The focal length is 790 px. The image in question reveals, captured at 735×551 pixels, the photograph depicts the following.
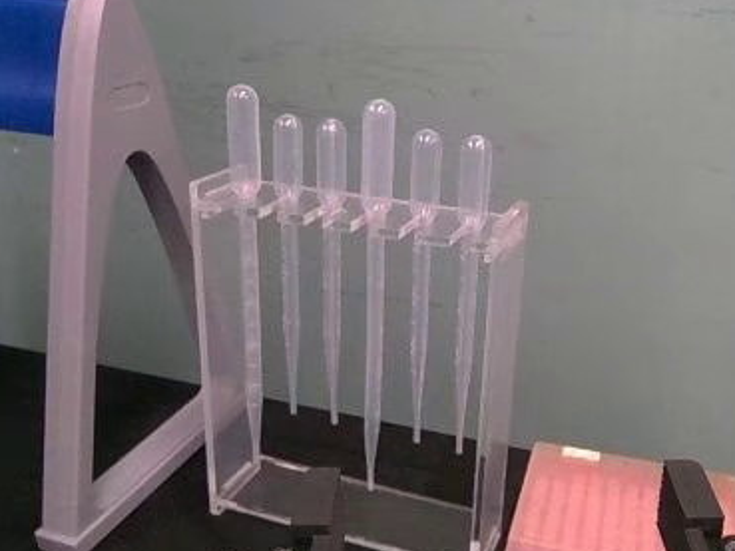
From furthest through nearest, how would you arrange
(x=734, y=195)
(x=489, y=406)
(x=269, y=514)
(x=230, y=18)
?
(x=230, y=18) > (x=734, y=195) > (x=269, y=514) > (x=489, y=406)

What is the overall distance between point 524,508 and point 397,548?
0.082 metres

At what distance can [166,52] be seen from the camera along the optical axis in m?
0.819

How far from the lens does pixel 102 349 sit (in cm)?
99.7

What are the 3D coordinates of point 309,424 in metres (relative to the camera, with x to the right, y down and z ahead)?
(-0.037, 0.100, 0.538)

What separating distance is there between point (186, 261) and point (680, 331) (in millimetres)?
479

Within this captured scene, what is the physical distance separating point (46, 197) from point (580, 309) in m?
0.616

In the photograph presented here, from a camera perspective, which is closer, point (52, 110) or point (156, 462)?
point (52, 110)

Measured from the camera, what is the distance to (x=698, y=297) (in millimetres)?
706

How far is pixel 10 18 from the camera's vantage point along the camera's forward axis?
393 millimetres

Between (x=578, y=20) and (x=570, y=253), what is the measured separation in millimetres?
215

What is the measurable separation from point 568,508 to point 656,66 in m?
0.430

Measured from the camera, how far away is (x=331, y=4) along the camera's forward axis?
74.1 cm

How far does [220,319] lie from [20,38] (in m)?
0.167

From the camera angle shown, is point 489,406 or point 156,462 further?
point 156,462

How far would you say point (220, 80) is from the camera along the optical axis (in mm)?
807

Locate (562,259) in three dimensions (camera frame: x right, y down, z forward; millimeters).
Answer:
(188, -15, 740)

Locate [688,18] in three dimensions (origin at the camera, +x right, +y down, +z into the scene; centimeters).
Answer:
(26.8, -21.5, 62.4)

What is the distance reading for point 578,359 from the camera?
0.770 m

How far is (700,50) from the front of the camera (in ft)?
2.066

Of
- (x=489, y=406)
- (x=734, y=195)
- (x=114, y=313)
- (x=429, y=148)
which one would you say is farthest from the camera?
(x=114, y=313)

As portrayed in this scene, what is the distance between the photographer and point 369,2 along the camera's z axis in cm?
72.7

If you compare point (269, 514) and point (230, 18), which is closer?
point (269, 514)
